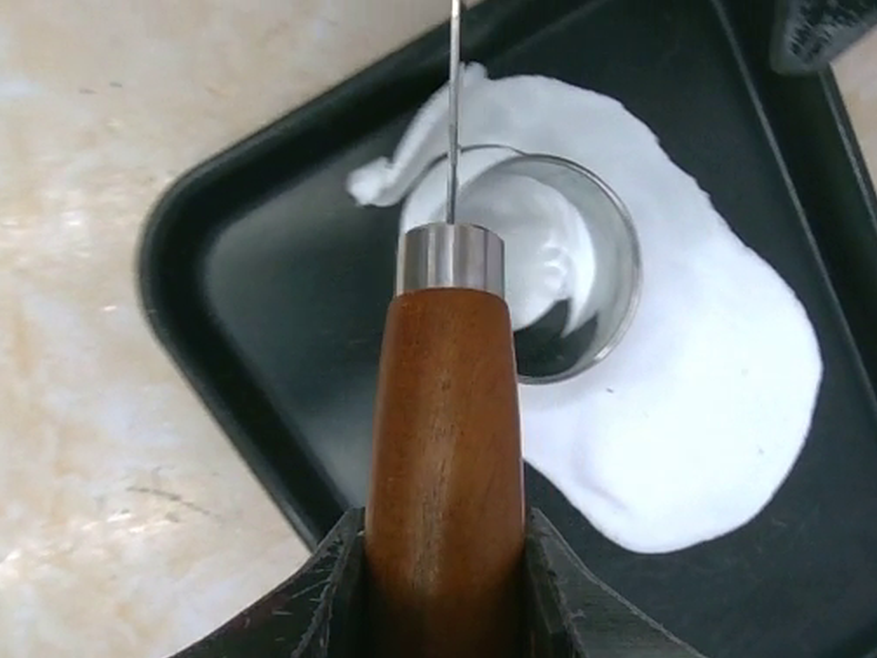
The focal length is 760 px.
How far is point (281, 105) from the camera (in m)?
0.244
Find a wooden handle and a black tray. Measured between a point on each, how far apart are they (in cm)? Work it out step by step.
Wooden handle: at (446, 502), depth ≈ 11.0 cm
Black tray: at (851, 587), depth ≈ 34.4 cm
Difference in the image plane ≈ 19.1 cm
Depth difference = 34.4 - 11.0 = 23.4 cm
Straight-line distance = √(difference in the image plane² + depth difference²) = √(19.1² + 23.4²) = 30.2 cm
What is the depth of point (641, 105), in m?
0.271
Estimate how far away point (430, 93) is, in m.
0.248
